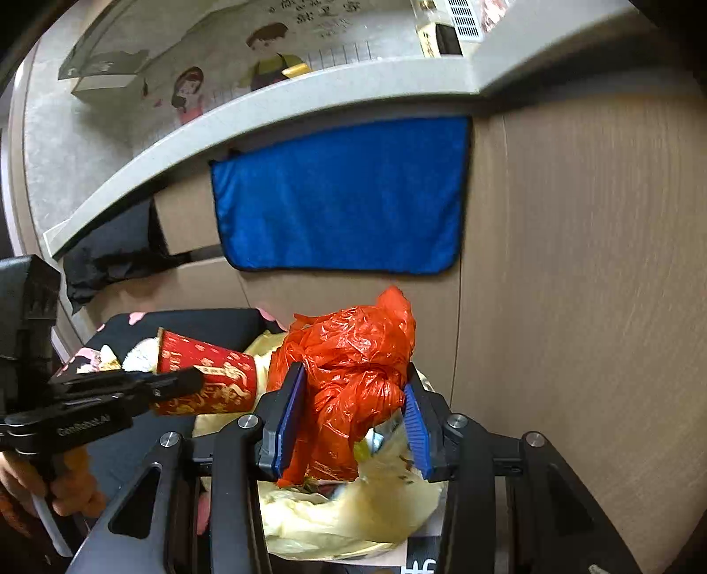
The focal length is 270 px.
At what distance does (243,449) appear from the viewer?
62mm

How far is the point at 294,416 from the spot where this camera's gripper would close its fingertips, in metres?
0.049

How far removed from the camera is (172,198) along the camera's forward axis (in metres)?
0.389

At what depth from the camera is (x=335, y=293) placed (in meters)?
0.431

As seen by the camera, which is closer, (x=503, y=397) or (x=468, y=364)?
(x=503, y=397)

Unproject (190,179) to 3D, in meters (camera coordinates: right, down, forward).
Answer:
(-0.272, -0.203, 0.368)

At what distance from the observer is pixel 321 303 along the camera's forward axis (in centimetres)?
44.4

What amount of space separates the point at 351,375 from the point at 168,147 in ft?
1.497

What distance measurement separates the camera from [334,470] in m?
0.100

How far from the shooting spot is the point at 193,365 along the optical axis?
0.178 m

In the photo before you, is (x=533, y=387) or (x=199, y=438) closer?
(x=199, y=438)

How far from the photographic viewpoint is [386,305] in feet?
0.427

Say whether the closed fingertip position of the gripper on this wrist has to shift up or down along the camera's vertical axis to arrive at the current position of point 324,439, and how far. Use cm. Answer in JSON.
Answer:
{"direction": "down", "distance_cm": 1.9}

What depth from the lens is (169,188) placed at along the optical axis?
380mm

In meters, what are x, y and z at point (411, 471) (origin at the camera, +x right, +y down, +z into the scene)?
(0.045, 0.131, 0.173)

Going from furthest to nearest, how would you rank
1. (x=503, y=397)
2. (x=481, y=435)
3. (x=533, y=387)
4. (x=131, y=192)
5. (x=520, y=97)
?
1. (x=131, y=192)
2. (x=503, y=397)
3. (x=533, y=387)
4. (x=520, y=97)
5. (x=481, y=435)

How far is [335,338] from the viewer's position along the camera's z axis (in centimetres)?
11.1

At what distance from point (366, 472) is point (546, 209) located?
0.258m

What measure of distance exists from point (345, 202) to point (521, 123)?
0.242 metres

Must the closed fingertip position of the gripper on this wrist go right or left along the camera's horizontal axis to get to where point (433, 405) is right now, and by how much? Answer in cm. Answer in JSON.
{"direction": "right", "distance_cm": 2.8}

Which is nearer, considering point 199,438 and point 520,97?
point 199,438

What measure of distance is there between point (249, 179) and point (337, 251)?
0.171 meters

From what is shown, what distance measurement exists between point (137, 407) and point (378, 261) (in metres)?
0.340

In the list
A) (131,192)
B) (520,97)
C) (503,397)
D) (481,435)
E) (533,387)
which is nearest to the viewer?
(481,435)

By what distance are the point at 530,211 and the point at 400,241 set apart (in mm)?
187

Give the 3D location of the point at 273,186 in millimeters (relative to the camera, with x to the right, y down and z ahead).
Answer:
(-111, -160, 350)

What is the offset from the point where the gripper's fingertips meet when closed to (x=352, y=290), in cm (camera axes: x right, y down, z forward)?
(0.1, -5.0, 29.4)
